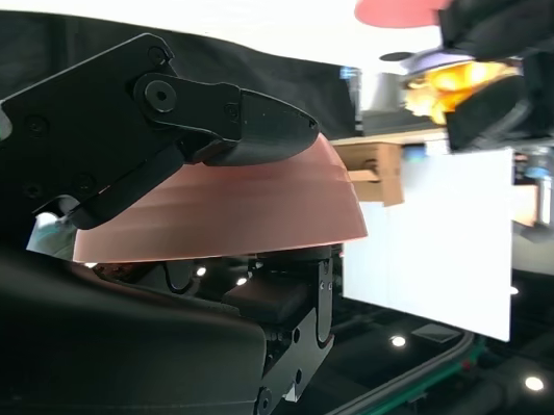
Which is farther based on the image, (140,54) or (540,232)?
(540,232)

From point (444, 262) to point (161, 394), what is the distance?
7.162 feet

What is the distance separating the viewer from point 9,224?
66mm

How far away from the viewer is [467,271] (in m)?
1.977

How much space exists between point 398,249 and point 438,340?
1.356 metres

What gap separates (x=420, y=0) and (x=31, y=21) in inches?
24.62

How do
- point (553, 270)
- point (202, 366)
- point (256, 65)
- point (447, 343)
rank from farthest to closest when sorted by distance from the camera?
point (553, 270) > point (447, 343) > point (256, 65) > point (202, 366)

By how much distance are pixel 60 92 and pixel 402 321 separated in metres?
4.219

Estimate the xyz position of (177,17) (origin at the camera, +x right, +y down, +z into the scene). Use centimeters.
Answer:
(-11.1, -21.2, 45.9)

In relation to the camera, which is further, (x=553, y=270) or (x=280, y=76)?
(x=553, y=270)

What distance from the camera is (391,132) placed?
70.20 inches

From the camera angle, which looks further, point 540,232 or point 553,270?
point 553,270

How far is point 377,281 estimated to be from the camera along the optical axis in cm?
234.5

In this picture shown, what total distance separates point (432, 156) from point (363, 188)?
371mm

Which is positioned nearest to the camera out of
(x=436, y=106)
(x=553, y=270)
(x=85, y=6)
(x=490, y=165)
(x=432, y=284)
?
(x=85, y=6)

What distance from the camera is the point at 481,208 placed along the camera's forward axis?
1899 millimetres

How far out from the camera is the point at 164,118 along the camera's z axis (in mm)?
82

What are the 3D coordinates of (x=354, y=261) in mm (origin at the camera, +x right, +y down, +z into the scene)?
(461, 323, 2439)

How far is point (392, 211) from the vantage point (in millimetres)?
2218

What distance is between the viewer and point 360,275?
2.422m

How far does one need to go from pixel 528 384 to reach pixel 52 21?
3.532m

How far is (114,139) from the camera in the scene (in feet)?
0.251

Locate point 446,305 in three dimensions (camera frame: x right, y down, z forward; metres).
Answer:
(0.862, 0.500, 2.072)
